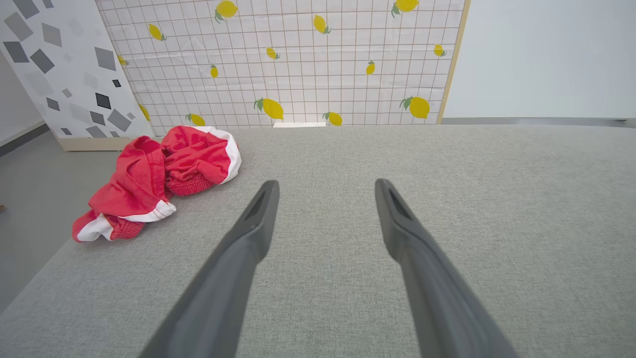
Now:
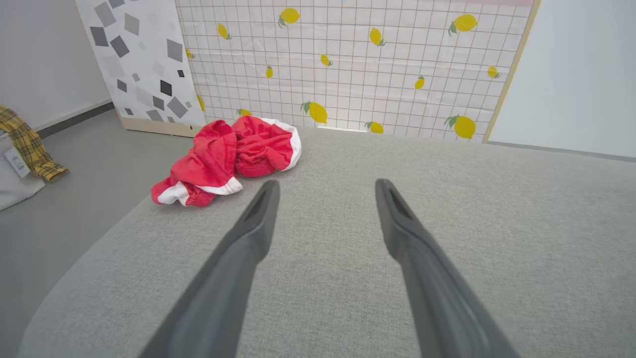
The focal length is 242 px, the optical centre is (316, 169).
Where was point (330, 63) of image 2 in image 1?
[277, 56]
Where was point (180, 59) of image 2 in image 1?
[113, 68]
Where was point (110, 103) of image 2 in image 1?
[44, 125]
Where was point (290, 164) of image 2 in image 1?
[228, 175]
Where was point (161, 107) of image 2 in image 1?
[101, 122]
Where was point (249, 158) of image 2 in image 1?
[180, 176]
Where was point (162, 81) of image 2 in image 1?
[97, 94]
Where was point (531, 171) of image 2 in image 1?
[478, 148]
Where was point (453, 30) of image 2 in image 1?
[396, 11]
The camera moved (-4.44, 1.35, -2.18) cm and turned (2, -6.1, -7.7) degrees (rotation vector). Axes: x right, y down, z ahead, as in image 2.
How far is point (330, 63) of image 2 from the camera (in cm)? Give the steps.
Match in image 1: (277, 56)
Lens distortion: small
Without the rotation = (277, 56) rotated by (-2, 6.1, 7.7) degrees = (318, 65)
Shift in x = 318 - 330 = -12 px
Pixels from centre = 318 - 316 = 2 px
Depth = (focal length * move right - pixels from centre * move ahead) / shift = (242 * (-4.44) - 2 * (-2.18)) / (-12) = (-1074.48 - (-4.36)) / (-12) = -1070.12 / (-12) = 89.2 cm
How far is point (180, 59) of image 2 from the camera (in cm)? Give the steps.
Match in image 1: (113, 68)
Lens distortion: too large to triangulate
Depth by eye ≈ 101.3 cm
